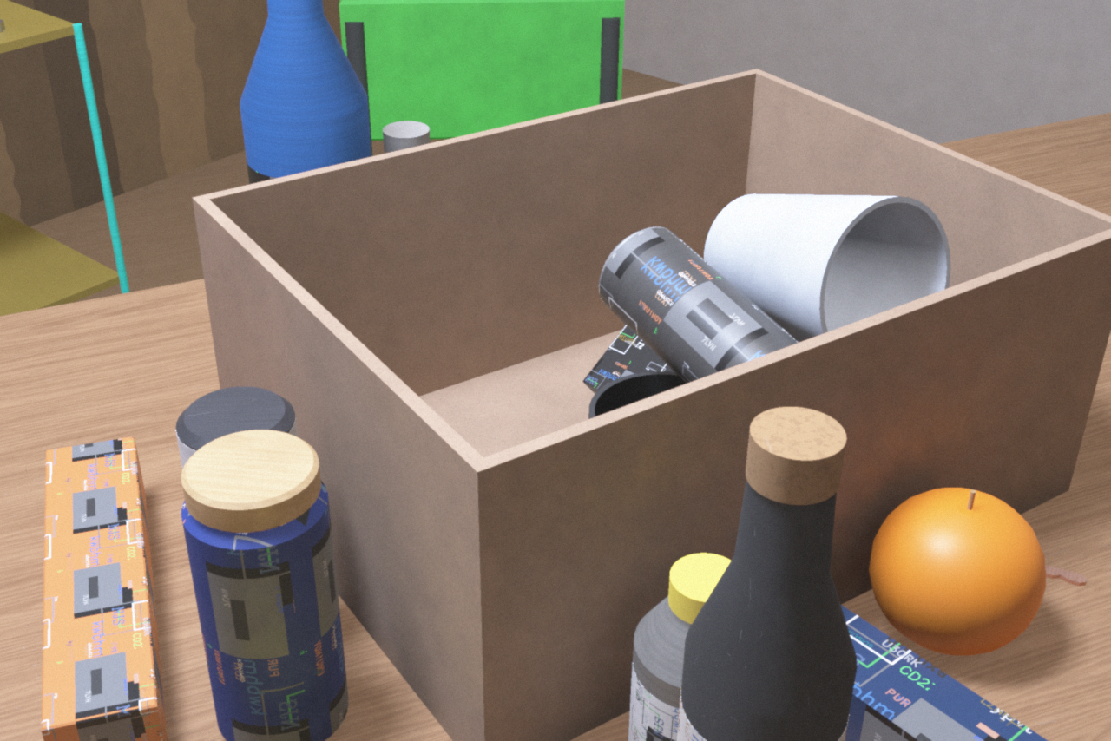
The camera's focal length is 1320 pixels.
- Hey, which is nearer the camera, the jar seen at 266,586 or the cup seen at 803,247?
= jar
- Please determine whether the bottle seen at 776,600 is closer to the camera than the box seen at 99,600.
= Yes.
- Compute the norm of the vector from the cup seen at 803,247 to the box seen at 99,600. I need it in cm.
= 38.1
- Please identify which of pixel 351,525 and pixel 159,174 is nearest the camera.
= pixel 351,525
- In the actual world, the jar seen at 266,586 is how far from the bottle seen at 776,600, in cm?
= 22.1
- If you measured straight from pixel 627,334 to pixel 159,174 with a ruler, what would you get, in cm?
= 291.0
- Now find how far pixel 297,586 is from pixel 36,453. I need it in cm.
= 32.9
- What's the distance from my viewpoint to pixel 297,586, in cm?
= 54.9
